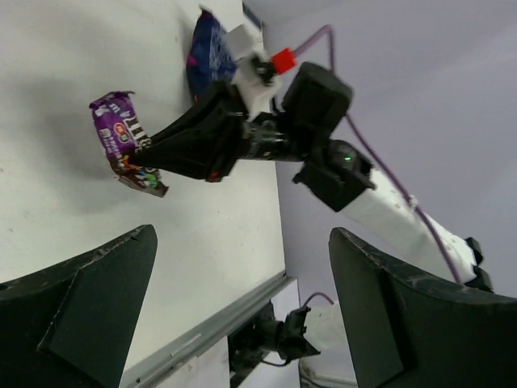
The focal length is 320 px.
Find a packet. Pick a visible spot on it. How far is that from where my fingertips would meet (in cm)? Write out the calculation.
Where the fingertips would meet: at (241, 232), depth ≈ 14.9 cm
Packet: at (123, 137), depth ≈ 30.8 cm
Forward = object depth - fingertip depth = 30.8 - 14.9 = 15.9 cm
Right of the fingertips ≈ -12.1 cm
Down from the fingertips ≈ -7.5 cm
Straight-line distance = √(forward² + right² + down²) = √(15.9² + (-12.1)² + (-7.5)²) = 21.3 cm
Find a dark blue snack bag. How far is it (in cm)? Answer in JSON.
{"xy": [211, 64], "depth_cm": 54.8}
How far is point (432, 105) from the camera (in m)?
0.76
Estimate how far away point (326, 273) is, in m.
0.90
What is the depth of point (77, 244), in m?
0.35
